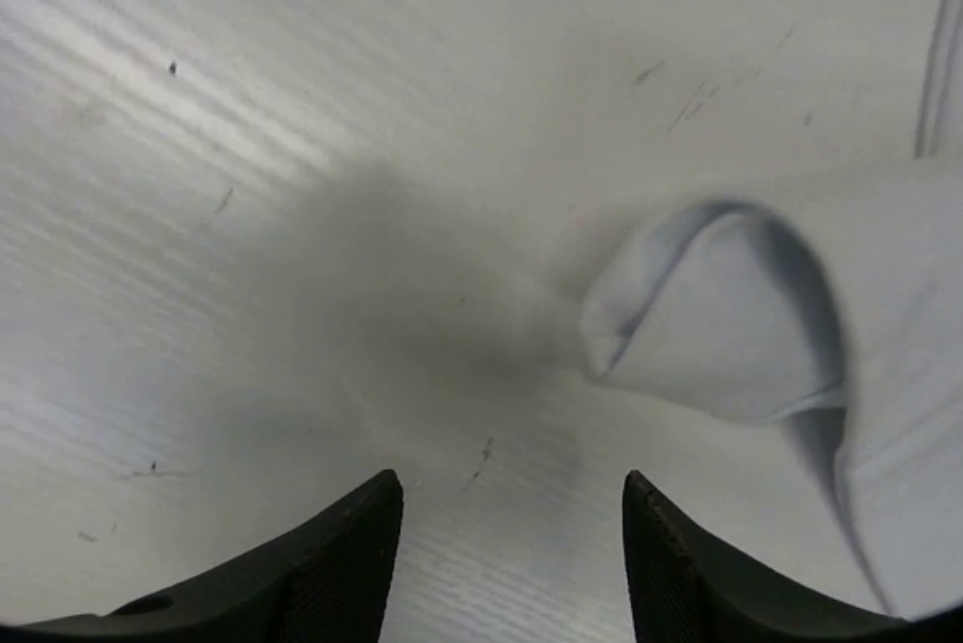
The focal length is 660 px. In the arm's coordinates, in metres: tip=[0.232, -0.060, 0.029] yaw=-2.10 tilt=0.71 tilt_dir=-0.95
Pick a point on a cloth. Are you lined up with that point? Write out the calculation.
Cloth: pixel (895, 291)
Where the gripper would land, going straight down: (480, 449)
Offset right in the image ≈ 0.077 m
Offset up in the image ≈ 0.043 m
Image right, in the arm's axes = (cos(yaw), sin(yaw)) = (cos(-2.10), sin(-2.10)) = (-0.505, -0.863)
Image up, in the arm's axes = (-sin(yaw), cos(yaw)) = (0.863, -0.505)
Move = offset right · image right + offset up · image up = 0.077 · (-0.505, -0.863) + 0.043 · (0.863, -0.505) = (-0.002, -0.088) m
Goal = tip + move = (0.232, -0.060) + (-0.002, -0.088) = (0.230, -0.148) m
Length of the move = √((-0.002)² + (-0.088)²) = 0.088 m
Lined up (within 0.02 m)? 0.088 ≥ 0.02, so no
